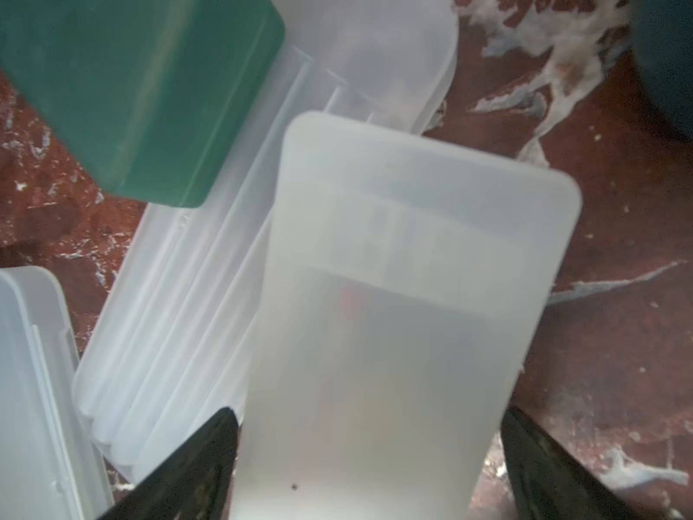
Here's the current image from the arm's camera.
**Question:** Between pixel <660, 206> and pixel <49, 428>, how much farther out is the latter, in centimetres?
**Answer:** 8.2 cm

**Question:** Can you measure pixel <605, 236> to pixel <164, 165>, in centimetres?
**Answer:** 13.8 cm

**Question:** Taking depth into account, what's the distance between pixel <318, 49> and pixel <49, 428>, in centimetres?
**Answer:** 21.9 cm

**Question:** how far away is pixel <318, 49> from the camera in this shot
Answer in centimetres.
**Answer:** 11.1 cm

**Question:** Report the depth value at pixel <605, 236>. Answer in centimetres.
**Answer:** 8.9 cm

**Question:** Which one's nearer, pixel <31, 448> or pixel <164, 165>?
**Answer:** pixel <164, 165>

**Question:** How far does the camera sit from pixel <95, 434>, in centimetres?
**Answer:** 16.6 cm

